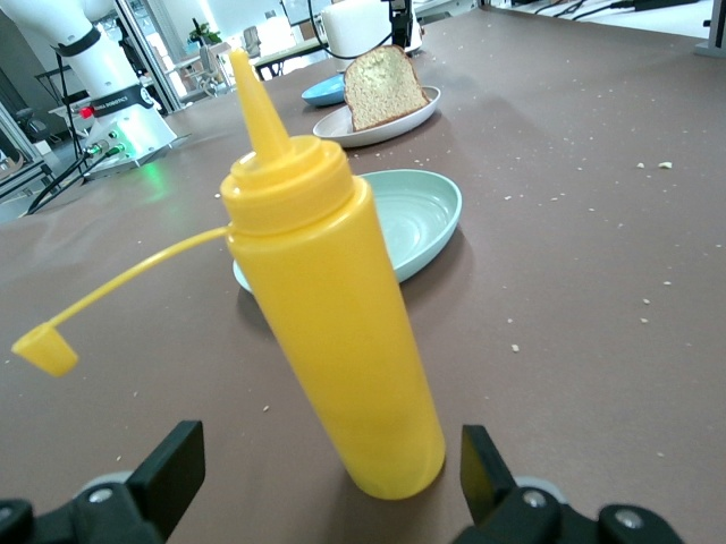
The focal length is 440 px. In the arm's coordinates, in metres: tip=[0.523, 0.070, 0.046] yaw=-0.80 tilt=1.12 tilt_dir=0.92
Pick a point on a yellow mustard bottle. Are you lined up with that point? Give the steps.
Yellow mustard bottle: pixel (328, 316)
Going straight down, the gripper lands at: (336, 433)
Error right in the image ≈ 0.018 m
Error up in the image ≈ -0.002 m
Image right, in the arm's axes = (cos(yaw), sin(yaw)) = (cos(-0.80), sin(-0.80)) = (0.697, -0.717)
Image up, in the arm's axes = (-sin(yaw), cos(yaw)) = (0.717, 0.697)
Move = error right × image right + error up × image up = 0.018 × (0.697, -0.717) + (-0.002) × (0.717, 0.697) = (0.011, -0.014) m
Target = tip + move = (0.523, 0.070) + (0.011, -0.014) = (0.534, 0.056) m
Length of the move = √(0.011² + (-0.014)²) = 0.018 m
Lined up (within 0.02 m)? 0.018 < 0.02, so yes
